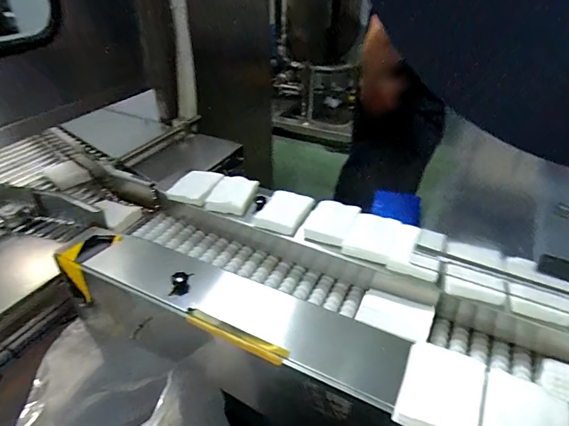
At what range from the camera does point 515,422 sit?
1.252 ft

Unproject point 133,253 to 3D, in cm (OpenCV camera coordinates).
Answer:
(-23.6, 6.4, 60.0)

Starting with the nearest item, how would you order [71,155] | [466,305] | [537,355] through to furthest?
[537,355] → [466,305] → [71,155]

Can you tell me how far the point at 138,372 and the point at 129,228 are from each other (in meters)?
0.37

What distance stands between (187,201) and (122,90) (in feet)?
1.28

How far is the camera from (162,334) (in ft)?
2.09

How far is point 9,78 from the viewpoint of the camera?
0.80 meters

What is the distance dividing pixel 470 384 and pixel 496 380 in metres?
0.03

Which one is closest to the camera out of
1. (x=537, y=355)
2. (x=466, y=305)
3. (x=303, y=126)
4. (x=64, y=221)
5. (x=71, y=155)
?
(x=537, y=355)

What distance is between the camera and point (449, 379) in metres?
0.42

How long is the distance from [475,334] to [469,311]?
0.147 feet

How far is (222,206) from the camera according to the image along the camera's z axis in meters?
0.69

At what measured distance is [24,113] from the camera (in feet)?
2.94

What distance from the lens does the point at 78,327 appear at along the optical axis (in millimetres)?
805

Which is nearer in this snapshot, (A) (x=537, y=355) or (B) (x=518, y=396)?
(B) (x=518, y=396)

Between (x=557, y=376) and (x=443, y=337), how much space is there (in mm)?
136

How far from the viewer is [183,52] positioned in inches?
34.32

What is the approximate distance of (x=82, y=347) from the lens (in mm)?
824

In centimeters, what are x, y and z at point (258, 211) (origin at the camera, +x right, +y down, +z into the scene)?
(-4.6, -0.2, 68.9)

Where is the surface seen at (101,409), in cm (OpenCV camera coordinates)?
(-41.5, 44.4, 86.8)

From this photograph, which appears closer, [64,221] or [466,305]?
[466,305]

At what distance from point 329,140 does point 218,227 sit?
223.8 centimetres

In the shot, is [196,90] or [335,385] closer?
[335,385]
